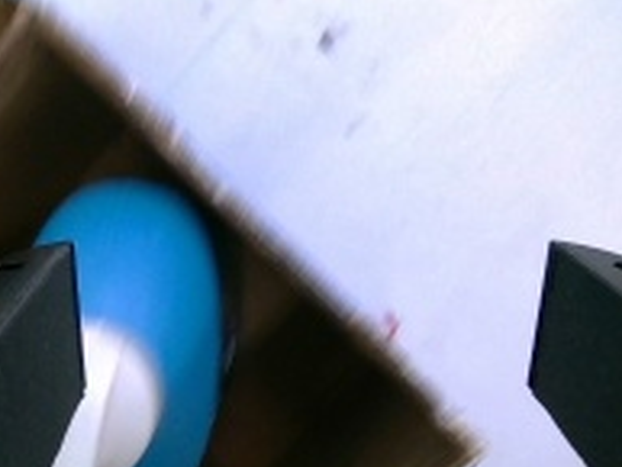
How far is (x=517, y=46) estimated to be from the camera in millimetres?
338

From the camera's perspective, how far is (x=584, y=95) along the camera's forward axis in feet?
1.115

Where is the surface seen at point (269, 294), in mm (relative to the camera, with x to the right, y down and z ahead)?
(-20, 29, 328)

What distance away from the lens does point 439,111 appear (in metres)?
0.335

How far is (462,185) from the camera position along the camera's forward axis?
33.5cm

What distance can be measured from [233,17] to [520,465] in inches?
9.84

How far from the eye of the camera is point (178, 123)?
0.326 meters

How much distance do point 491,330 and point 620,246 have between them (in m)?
0.072

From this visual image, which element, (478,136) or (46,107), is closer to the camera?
(46,107)

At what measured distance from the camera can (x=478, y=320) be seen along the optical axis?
335mm

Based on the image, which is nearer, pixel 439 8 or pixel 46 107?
pixel 46 107

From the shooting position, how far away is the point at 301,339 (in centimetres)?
32.9

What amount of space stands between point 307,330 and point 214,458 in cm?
7.7

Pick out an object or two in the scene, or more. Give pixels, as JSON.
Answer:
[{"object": "bottle", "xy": [156, 349]}]

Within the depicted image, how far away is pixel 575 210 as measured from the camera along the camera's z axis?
0.339 m

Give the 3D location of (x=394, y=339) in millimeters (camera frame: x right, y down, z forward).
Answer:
(38, 50, 331)

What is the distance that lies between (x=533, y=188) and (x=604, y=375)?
10.07 inches
